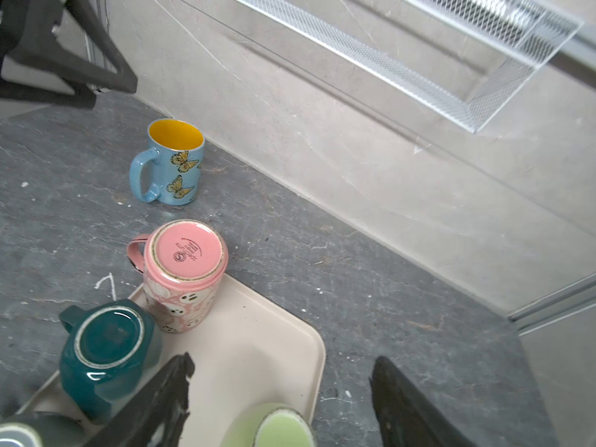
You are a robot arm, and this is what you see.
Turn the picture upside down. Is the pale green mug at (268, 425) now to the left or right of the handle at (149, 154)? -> left
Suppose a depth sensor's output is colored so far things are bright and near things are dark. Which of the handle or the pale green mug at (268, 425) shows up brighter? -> the handle
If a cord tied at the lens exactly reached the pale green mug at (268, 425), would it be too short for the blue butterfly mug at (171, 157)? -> yes
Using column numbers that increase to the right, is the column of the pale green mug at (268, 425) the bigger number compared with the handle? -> yes
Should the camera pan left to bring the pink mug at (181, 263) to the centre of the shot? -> yes
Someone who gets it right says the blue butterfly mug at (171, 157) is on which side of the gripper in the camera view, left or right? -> left
